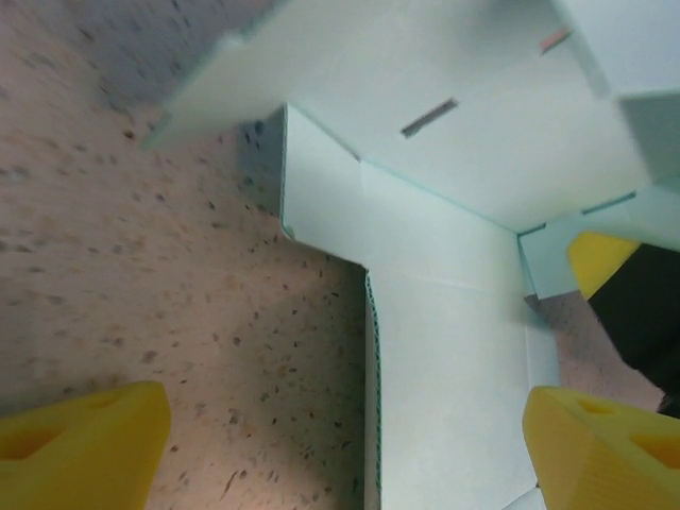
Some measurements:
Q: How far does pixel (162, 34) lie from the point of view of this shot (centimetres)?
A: Roughly 11.7 centimetres.
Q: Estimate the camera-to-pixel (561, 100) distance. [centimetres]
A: Its depth is about 13.0 centimetres.
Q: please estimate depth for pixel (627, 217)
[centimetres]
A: Pixel (627, 217) sits about 20.8 centimetres away.
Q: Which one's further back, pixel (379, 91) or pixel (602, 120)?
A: Pixel (602, 120), by depth.
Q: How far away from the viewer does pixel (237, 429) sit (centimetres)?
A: Around 11.6 centimetres.
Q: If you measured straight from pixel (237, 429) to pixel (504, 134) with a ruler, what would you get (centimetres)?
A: Estimated: 12.9 centimetres.
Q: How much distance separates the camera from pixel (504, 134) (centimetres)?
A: 14.4 centimetres from the camera.
